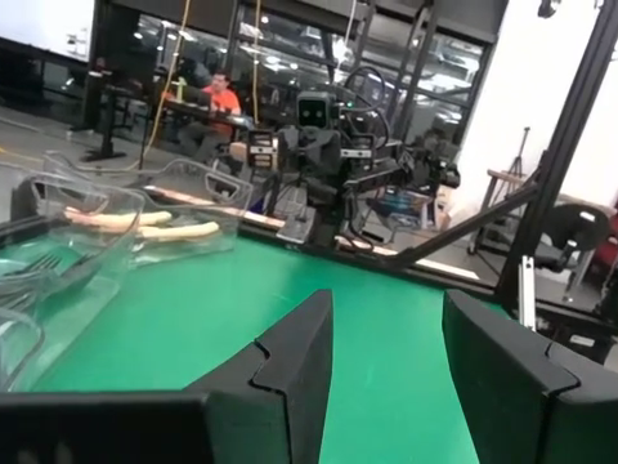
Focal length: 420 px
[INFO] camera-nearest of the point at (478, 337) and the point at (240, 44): the point at (478, 337)
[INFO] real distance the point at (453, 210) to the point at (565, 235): 248 centimeters
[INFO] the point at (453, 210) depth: 472 centimeters
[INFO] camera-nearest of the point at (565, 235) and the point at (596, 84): the point at (596, 84)
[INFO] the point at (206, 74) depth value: 427 centimeters
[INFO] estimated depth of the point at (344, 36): 452 centimeters
